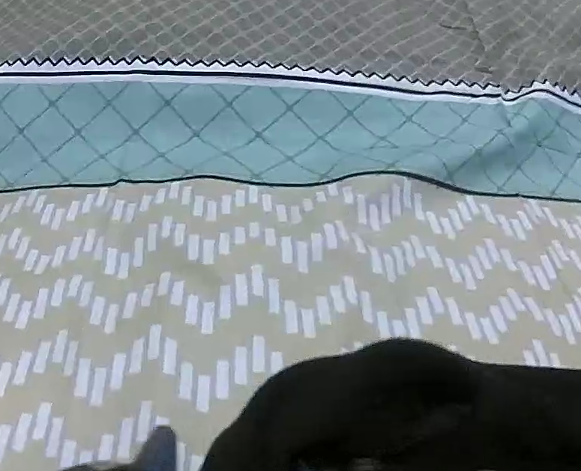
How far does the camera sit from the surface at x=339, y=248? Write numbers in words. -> twenty-four centimetres
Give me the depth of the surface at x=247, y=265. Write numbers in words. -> twenty-three centimetres
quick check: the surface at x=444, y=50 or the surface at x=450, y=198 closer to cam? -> the surface at x=450, y=198
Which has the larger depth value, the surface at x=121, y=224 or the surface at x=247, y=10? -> the surface at x=247, y=10
